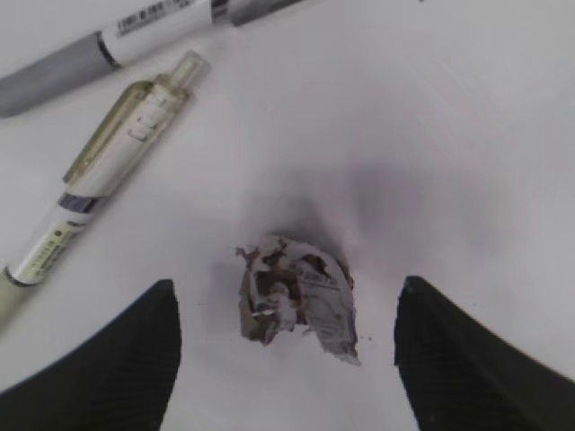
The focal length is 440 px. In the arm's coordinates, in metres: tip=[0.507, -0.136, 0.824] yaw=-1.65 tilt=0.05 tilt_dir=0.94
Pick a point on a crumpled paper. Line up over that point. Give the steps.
Crumpled paper: pixel (296, 301)
Going straight down, the gripper lands at: (285, 271)
Gap right in the image ≈ 0.003 m
Gap up in the image ≈ -0.013 m
Image right, in the arm's axes = (cos(yaw), sin(yaw)) = (cos(-1.65), sin(-1.65)) = (-0.079, -0.997)
Image up, in the arm's axes = (-sin(yaw), cos(yaw)) = (0.997, -0.079)
Move = gap right × image right + gap up × image up = 0.003 × (-0.079, -0.997) + (-0.013) × (0.997, -0.079) = (-0.013, -0.002) m
Goal = tip + move = (0.507, -0.136) + (-0.013, -0.002) = (0.494, -0.138) m
Length of the move = √((-0.013)² + (-0.002)²) = 0.013 m
Lined up before the move (within 0.02 m)? 0.013 < 0.02, so yes
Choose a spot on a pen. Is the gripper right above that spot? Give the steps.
Pen: pixel (109, 162)
Going straight down, the gripper lands at: (285, 271)
Gap right in the image ≈ -0.055 m
Gap up in the image ≈ 0.028 m
Image right, in the arm's axes = (cos(yaw), sin(yaw)) = (cos(-1.65), sin(-1.65)) = (-0.079, -0.997)
Image up, in the arm's axes = (-sin(yaw), cos(yaw)) = (0.997, -0.079)
Move = gap right × image right + gap up × image up = -0.055 × (-0.079, -0.997) + 0.028 × (0.997, -0.079) = (0.032, 0.053) m
Goal = tip + move = (0.507, -0.136) + (0.032, 0.053) = (0.539, -0.083) m
Length of the move = √(0.032² + 0.053²) = 0.062 m
Lined up (within 0.02 m)? 0.062 ≥ 0.02, so no
